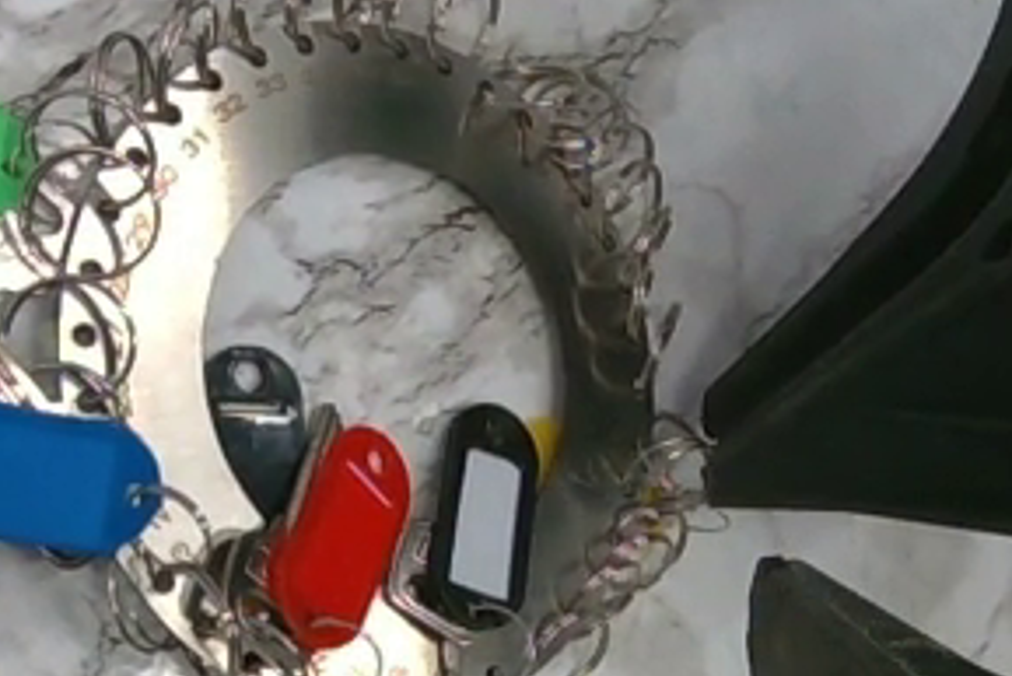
### With fingers that open to 10 millimetres, is the red key too wide for the gripper to close around it?
Yes

### Which way must the red key move to be centred horizontally in the photo, right or left?
Right

